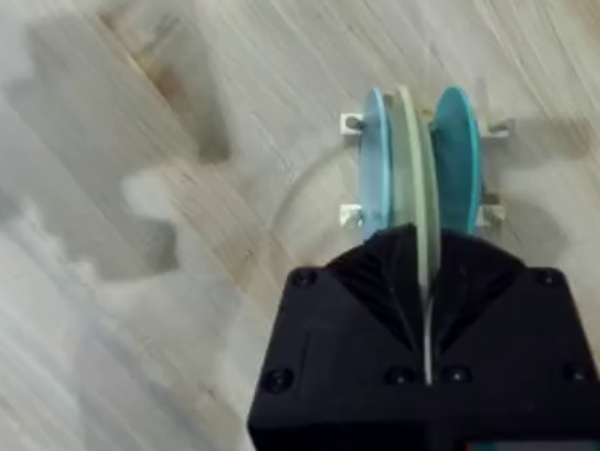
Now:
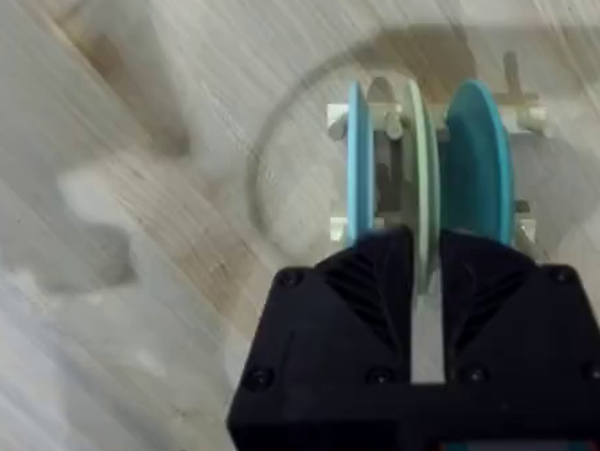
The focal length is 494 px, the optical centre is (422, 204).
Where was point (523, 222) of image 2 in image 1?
[494, 208]
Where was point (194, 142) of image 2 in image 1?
[234, 149]
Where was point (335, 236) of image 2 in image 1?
[342, 221]
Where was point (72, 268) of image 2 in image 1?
[125, 257]
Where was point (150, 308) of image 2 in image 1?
[188, 292]
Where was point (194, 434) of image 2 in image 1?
[219, 410]
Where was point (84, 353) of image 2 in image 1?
[128, 334]
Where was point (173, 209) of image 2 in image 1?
[213, 205]
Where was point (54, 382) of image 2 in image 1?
[99, 363]
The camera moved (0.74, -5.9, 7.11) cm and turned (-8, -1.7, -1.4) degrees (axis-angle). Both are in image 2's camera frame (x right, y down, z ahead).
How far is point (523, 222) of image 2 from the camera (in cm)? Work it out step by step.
Match in image 1: (494, 208)
Lens distortion: small
Corrected for the turn = (494, 208) rotated by (8, 1.7, 1.4) degrees = (510, 140)
Parallax in y = 140 - 222 = -82 px
Pixels from centre = 140 - 204 = -64 px
Depth = (focal length * move down - pixels from centre * move ahead) / parallax = (494 * (-5.9) - (-64) * 7.11) / (-82) = (-2914.6 - (-455.04)) / (-82) = -2459.56 / (-82) = 30.0 cm
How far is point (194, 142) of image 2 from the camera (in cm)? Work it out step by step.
Match in image 1: (234, 149)
Lens distortion: small
Corrected for the turn = (234, 149) rotated by (8, 1.7, 1.4) degrees = (248, 74)
Parallax in y = 74 - 142 = -68 px
Pixels from centre = 74 - 204 = -130 px
Depth = (focal length * move down - pixels from centre * move ahead) / parallax = (494 * (-5.9) - (-130) * 7.11) / (-68) = (-2914.6 - (-924.3)) / (-68) = -1990.3 / (-68) = 29.3 cm
